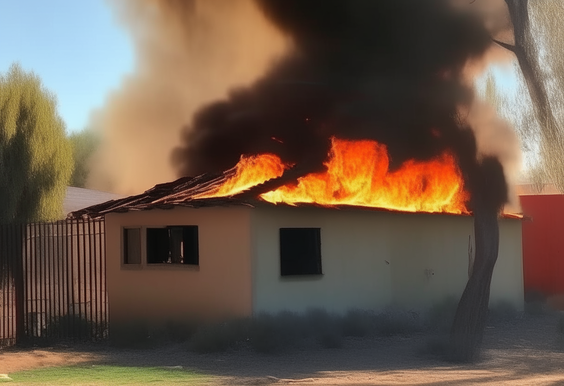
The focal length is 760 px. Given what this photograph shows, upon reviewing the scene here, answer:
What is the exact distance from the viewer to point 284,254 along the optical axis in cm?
1428

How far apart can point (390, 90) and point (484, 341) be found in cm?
504

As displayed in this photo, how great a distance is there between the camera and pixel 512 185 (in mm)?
15211

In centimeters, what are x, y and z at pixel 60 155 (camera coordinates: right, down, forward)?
(-499, -85, 1719)

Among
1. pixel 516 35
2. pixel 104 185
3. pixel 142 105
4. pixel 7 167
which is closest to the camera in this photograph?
pixel 516 35

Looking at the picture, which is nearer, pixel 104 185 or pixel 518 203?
pixel 518 203

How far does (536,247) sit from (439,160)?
7813 mm

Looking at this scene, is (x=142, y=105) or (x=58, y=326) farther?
(x=142, y=105)

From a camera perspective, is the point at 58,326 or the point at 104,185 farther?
the point at 104,185

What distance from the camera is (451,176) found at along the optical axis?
16.4 metres

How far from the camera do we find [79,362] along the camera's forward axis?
12.4 meters

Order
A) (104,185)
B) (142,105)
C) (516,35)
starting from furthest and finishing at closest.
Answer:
(104,185) > (142,105) > (516,35)

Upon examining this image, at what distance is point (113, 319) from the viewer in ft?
50.8

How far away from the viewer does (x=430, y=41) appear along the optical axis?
14336 millimetres

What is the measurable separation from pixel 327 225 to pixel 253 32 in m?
5.85

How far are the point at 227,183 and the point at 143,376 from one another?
218 inches

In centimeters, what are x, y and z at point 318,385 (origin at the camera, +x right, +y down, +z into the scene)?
(46, 246, 976)

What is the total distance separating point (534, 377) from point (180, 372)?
4938mm

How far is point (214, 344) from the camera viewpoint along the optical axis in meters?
12.8

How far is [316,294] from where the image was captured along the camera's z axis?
14.5 metres

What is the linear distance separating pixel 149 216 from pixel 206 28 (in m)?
5.73

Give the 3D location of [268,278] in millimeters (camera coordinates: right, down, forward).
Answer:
(-247, 1534, 13773)

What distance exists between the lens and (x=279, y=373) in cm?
1079
